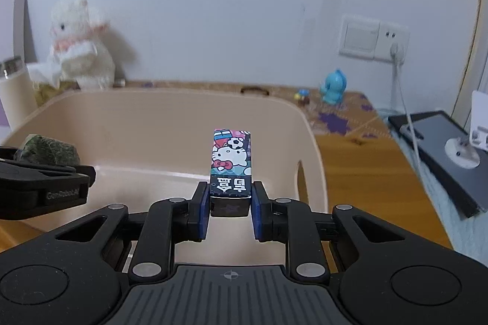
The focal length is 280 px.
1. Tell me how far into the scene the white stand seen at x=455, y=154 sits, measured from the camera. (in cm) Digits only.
43.8
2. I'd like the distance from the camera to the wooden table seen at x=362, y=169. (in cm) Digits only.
37.2
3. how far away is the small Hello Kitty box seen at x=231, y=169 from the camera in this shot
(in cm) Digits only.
13.5
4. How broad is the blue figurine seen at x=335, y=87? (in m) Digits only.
0.048
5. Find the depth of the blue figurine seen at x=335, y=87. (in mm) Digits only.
524
